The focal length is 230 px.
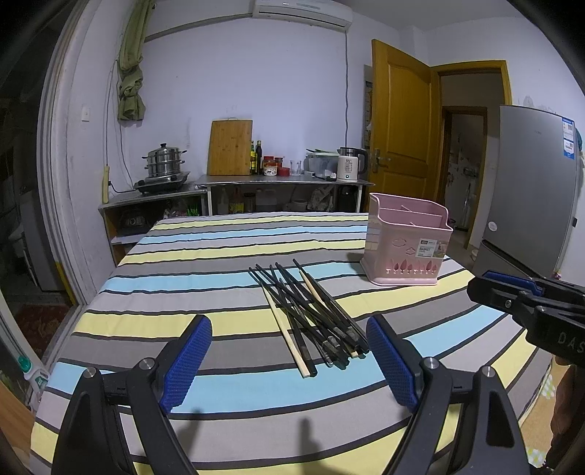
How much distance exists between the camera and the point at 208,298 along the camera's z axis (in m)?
0.31

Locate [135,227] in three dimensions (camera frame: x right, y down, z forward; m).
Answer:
(-1.031, -0.187, 1.237)

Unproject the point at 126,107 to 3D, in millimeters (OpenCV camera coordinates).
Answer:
(-1191, -1078, 1033)

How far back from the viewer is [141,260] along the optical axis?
1.295ft

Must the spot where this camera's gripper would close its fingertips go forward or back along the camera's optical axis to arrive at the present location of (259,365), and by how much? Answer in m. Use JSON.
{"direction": "forward", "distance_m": 0.084}

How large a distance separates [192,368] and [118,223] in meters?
1.60

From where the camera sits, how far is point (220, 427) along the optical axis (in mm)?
146

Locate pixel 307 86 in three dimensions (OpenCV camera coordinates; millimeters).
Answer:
(142, -1366, 1439)

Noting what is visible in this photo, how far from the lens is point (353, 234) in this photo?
57.1 centimetres

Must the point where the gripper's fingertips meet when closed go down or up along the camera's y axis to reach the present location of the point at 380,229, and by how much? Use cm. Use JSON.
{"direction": "up", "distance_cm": 7.6}

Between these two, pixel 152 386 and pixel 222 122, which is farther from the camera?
pixel 222 122

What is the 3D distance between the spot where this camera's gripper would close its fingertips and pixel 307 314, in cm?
17.4

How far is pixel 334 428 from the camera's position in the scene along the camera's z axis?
150 mm

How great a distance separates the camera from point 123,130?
1.18 meters

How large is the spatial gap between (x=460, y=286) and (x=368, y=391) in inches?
12.24

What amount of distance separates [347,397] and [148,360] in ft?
0.60

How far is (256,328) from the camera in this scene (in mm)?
266

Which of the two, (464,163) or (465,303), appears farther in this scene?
(464,163)

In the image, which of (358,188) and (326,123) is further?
(326,123)

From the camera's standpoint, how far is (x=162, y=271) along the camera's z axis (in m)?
0.37

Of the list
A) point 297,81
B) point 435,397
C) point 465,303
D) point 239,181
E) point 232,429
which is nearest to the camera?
point 435,397

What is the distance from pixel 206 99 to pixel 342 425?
74.28 inches

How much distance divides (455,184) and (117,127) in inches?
172.21

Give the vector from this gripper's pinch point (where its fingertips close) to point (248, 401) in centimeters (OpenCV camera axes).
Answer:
(-3.8, 10.1, 4.5)

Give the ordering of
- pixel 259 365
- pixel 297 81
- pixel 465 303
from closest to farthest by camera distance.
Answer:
pixel 259 365 < pixel 465 303 < pixel 297 81

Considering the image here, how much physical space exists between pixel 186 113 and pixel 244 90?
18.55 inches

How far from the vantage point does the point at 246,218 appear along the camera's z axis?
2.162 ft
